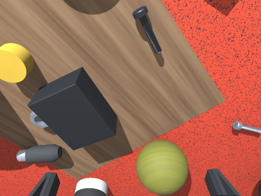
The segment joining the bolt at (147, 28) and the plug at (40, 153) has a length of 18 cm.
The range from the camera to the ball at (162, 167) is 18 cm.
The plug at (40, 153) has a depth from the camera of 21 cm.
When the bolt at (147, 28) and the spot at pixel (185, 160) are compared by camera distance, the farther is the spot at pixel (185, 160).
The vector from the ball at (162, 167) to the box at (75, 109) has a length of 10 cm.
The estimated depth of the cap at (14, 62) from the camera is 15 cm.
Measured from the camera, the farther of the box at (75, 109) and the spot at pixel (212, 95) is the spot at pixel (212, 95).
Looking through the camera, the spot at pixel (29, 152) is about 22 cm away.
